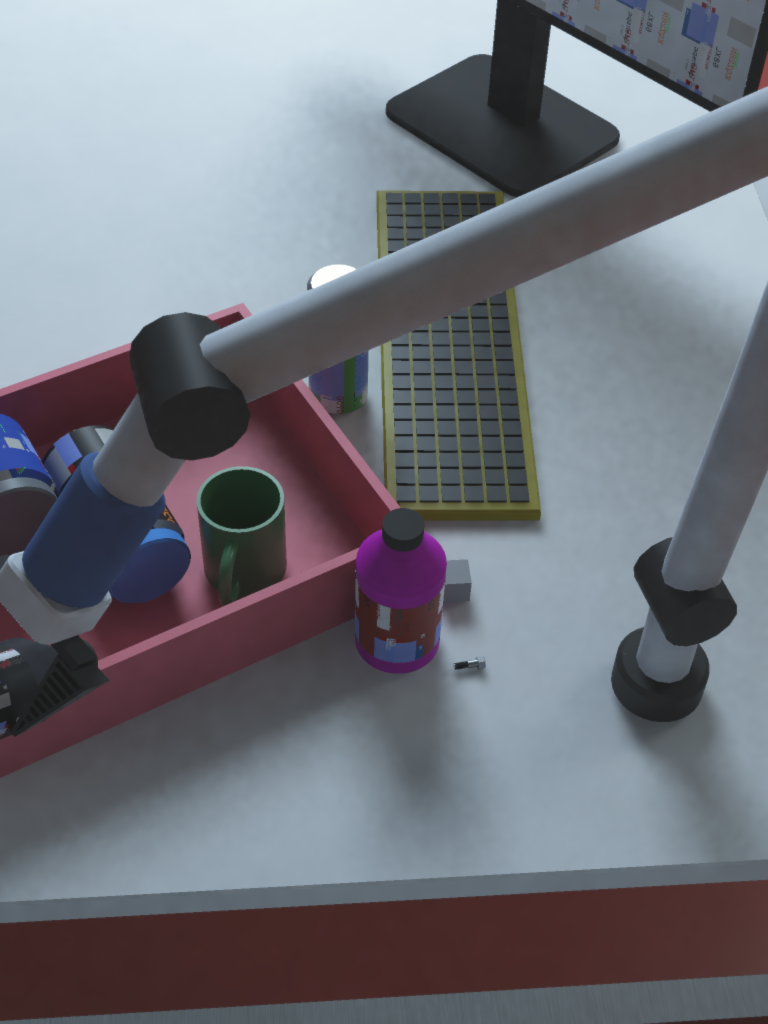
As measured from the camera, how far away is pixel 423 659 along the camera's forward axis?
1.12 metres

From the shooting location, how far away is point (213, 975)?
5.781ft

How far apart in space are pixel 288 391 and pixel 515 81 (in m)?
0.52

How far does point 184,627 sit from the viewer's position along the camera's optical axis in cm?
105.7

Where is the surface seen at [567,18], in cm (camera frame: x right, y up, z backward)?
(18.0, 48.5, -143.6)

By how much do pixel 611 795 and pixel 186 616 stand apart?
356mm

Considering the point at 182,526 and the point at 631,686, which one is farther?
the point at 182,526

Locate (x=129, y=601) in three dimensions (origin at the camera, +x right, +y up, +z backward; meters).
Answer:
(-0.199, -0.070, -1.143)

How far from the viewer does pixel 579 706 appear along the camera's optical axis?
43.72 inches

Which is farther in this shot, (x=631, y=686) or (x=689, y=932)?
(x=689, y=932)

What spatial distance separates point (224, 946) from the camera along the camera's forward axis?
1.79 m

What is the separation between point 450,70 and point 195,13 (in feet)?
1.06

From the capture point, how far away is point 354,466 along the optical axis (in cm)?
116.9

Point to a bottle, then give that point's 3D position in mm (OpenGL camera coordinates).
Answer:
(399, 594), at (11, -59, -1051)

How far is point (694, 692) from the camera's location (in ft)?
3.55

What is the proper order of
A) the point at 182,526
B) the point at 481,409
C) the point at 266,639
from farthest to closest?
the point at 481,409 → the point at 182,526 → the point at 266,639

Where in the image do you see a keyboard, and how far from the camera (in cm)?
[455,387], 131.1 cm

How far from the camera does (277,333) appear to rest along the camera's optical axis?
75.0cm

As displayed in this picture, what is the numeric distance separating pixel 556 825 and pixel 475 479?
31.9 cm
